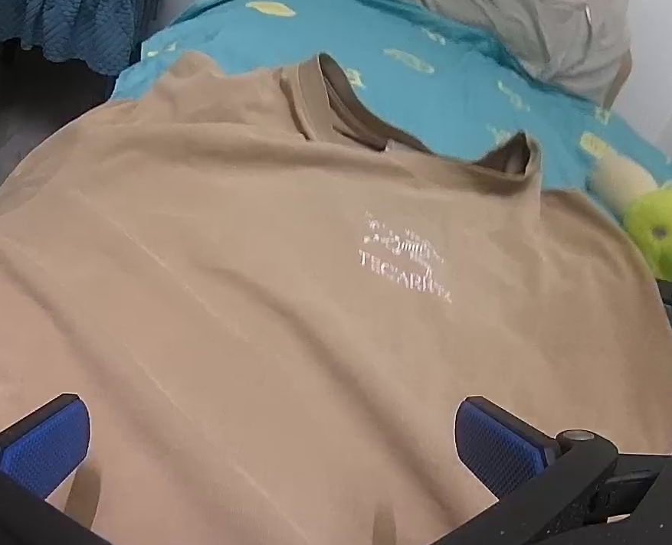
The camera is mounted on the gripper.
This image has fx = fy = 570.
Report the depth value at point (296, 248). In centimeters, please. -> Point (296, 248) sits about 31.5 cm away.
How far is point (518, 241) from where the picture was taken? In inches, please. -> It's 15.7 in away.
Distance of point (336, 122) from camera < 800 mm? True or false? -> true
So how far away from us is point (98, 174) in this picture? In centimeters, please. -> Roughly 30.8 cm.
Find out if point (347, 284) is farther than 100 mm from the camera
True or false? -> true
